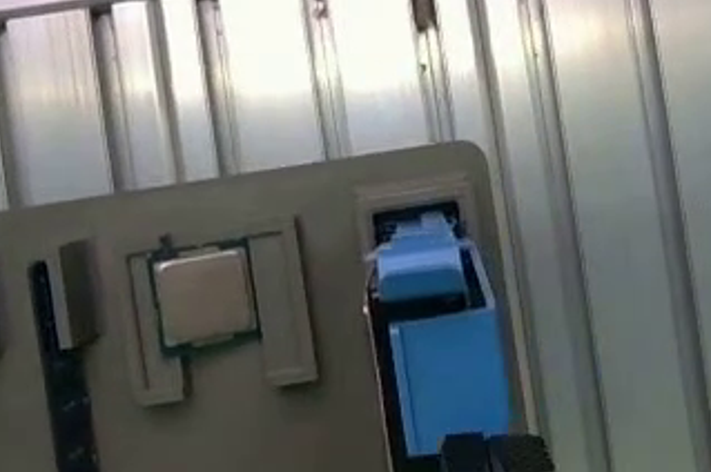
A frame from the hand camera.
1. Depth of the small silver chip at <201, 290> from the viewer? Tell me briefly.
0.311 metres from the camera.
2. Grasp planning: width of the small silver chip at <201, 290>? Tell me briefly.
Probably around 0.032 metres.
